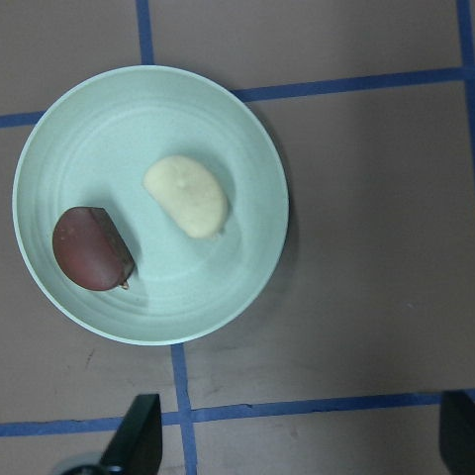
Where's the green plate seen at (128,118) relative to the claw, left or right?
My answer: left.
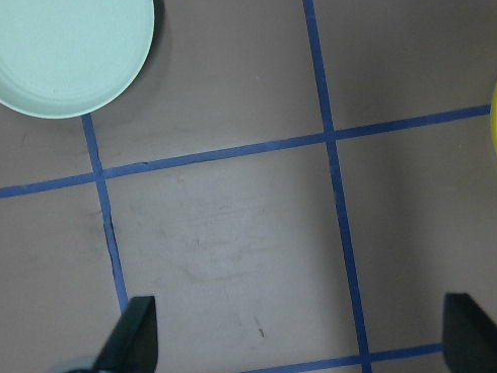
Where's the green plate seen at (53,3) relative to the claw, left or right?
My answer: left.
